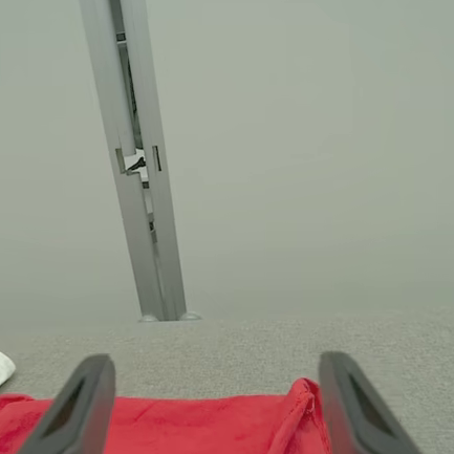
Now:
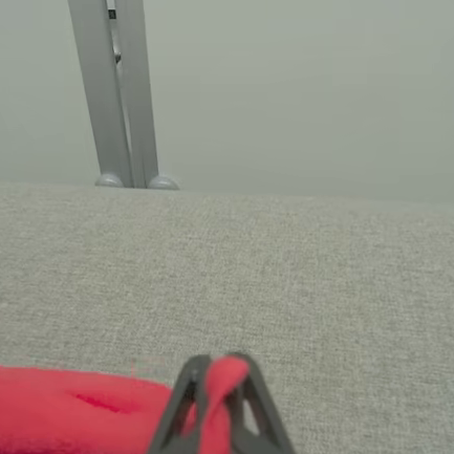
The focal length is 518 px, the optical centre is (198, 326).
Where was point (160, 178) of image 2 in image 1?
[188, 314]
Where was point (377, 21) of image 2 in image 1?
[332, 197]
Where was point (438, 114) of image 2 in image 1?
[385, 251]
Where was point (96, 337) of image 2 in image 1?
[211, 395]
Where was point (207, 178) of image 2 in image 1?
[224, 312]
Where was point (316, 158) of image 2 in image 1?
[304, 289]
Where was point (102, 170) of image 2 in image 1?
[143, 313]
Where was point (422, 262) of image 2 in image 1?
[384, 341]
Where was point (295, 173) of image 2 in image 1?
[290, 301]
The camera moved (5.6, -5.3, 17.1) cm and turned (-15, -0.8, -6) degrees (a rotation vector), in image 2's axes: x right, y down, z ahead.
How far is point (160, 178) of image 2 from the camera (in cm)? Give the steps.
In image 1: (188, 314)
Lens distortion: small
Without the rotation = (188, 314) rotated by (15, 0.8, 6) degrees = (204, 174)
Parallax in x = 204 - 160 = 44 px
Pixels from centre = 204 - 198 = 6 px
Depth = (focal length × move right - pixels from centre × move ahead) / parallax = (518 × 5.6 - 6 × 17.1) / 44 = (2900.8 - 102.6) / 44 = 2798.2 / 44 = 63.6 cm
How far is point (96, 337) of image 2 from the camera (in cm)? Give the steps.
In image 1: (211, 395)
Lens distortion: small
Without the rotation = (211, 395) rotated by (15, 0.8, 6) degrees = (218, 260)
Parallax in x = 218 - 96 = 122 px
Pixels from centre = 218 - 198 = 20 px
Depth = (focal length × move right - pixels from centre × move ahead) / parallax = (518 × 5.6 - 20 × 17.1) / 122 = (2900.8 - 342) / 122 = 2558.8 / 122 = 21.0 cm
